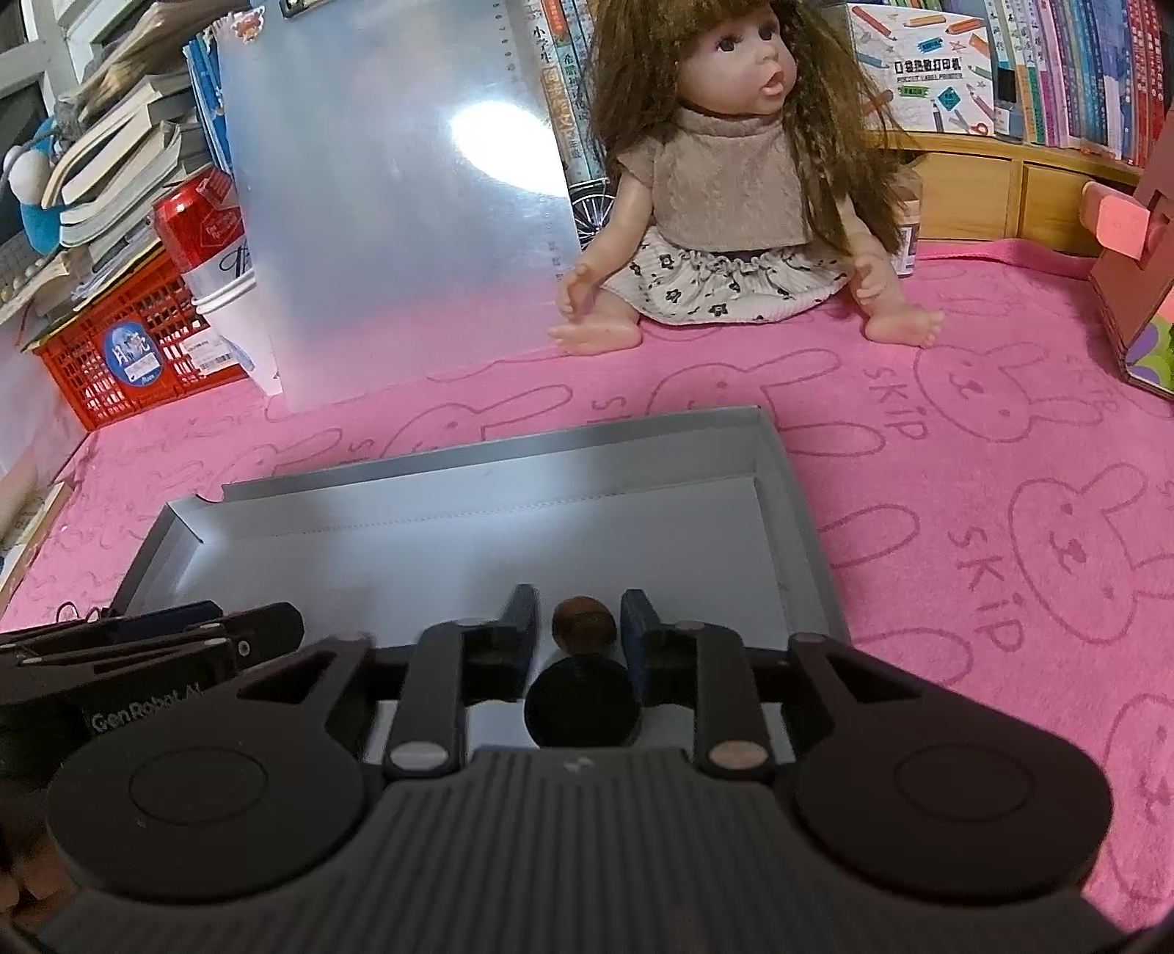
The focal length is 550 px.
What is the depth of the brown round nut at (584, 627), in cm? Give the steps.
True span ~ 1.8 cm
Edges: (584, 596), (584, 652)
Span in pixels = 652 - 596 = 56 px
Distance from the camera = focal length * true span / span in pixels = 550 * 1.8 / 56 = 17.7 cm
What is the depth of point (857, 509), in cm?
19.2
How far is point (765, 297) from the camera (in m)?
0.289
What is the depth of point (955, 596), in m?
0.154
